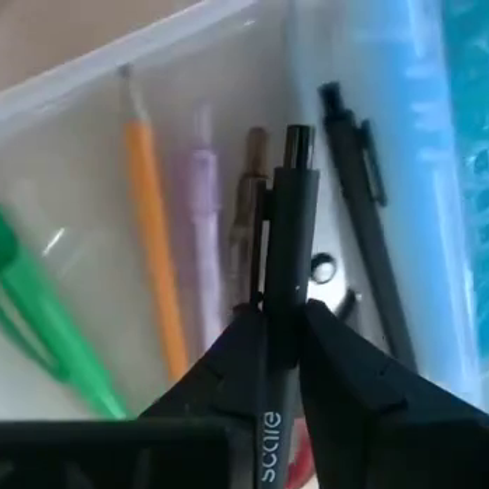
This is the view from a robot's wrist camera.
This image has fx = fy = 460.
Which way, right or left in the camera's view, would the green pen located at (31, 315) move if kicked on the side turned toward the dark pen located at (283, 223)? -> left
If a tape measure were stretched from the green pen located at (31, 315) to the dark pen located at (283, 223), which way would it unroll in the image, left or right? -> right
